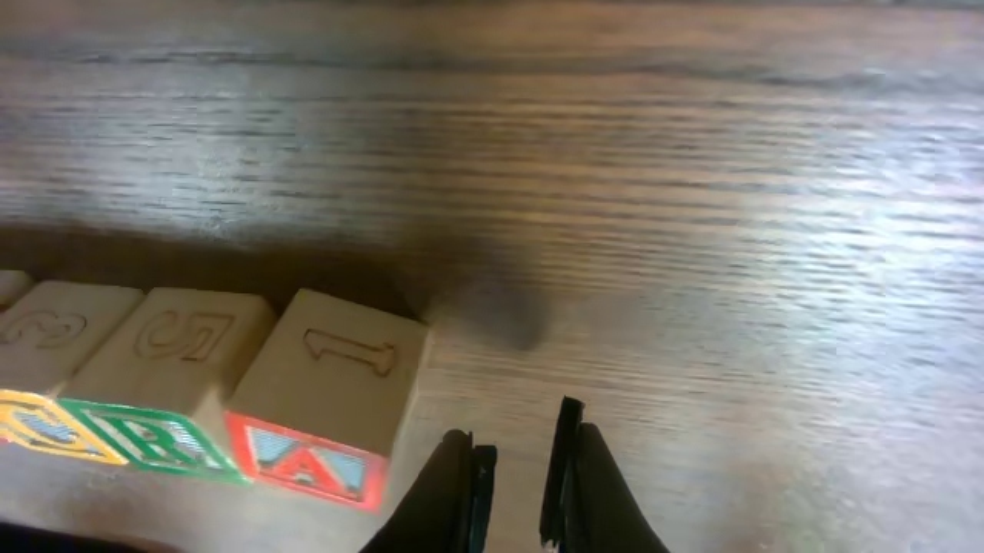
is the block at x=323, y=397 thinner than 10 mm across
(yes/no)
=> no
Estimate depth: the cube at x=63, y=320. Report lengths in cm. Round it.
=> about 11 cm
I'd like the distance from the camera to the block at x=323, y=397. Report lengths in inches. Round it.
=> about 4 in
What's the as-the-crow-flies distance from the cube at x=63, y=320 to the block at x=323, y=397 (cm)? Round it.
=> about 7 cm
